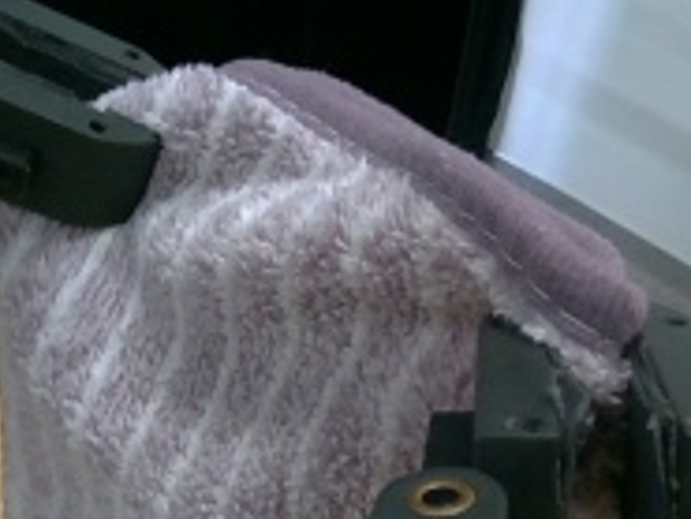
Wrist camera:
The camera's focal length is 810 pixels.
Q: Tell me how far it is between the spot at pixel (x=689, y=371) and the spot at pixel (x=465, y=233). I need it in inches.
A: It comes to 1.5 in.
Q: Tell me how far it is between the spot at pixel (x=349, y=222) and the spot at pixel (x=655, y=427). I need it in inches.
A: It comes to 2.2 in.
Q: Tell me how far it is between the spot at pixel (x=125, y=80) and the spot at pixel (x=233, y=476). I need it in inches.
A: It comes to 3.5 in.
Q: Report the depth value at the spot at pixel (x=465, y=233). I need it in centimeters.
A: That's 11.1 cm.
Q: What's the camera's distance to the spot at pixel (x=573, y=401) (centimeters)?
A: Maybe 8.9 cm.
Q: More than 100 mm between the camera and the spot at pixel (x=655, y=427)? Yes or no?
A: No.
